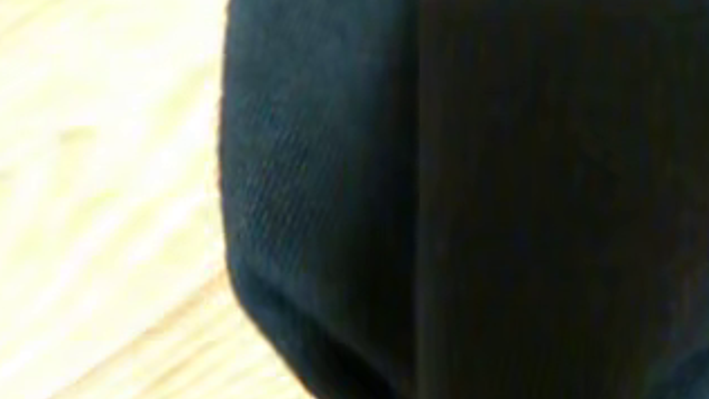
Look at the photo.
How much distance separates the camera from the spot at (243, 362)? Estimated at 251 millimetres.
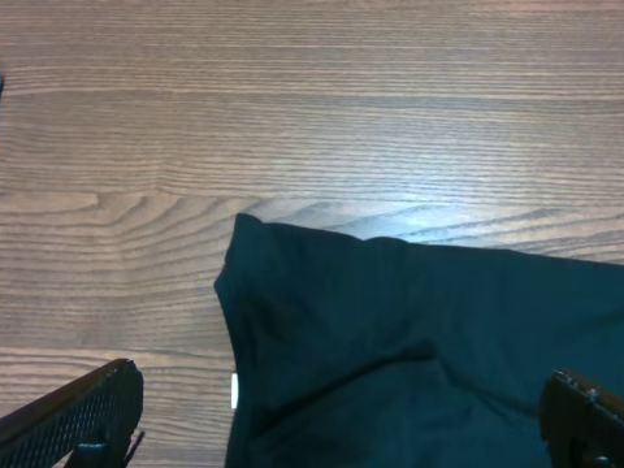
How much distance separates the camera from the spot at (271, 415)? Estimated at 318 millimetres.
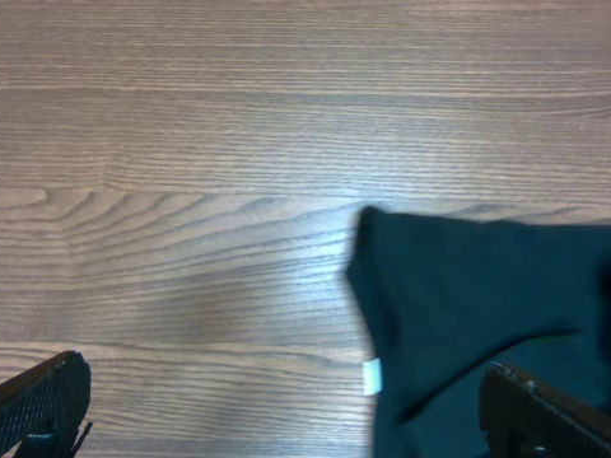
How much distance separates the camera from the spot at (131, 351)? Estimated at 318 millimetres.
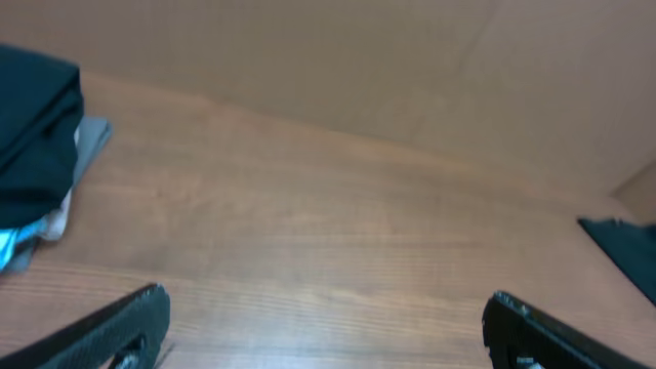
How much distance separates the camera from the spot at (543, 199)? Estimated at 802 millimetres.
